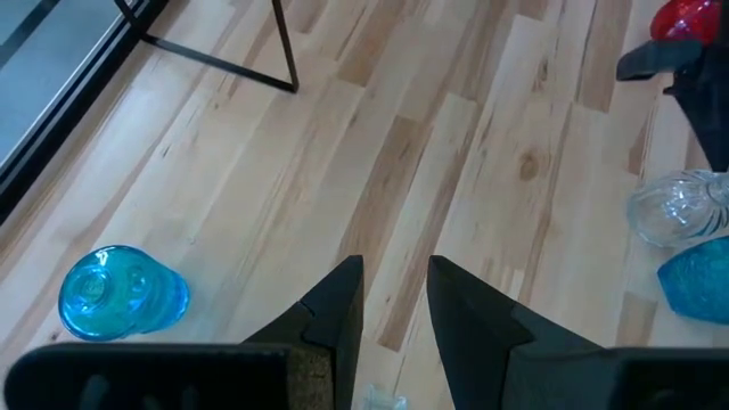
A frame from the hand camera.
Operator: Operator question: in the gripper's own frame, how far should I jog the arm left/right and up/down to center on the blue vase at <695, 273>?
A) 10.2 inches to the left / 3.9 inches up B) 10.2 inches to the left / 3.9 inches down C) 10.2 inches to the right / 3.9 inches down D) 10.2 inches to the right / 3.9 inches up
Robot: C
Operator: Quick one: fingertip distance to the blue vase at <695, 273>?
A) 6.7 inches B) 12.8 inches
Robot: B
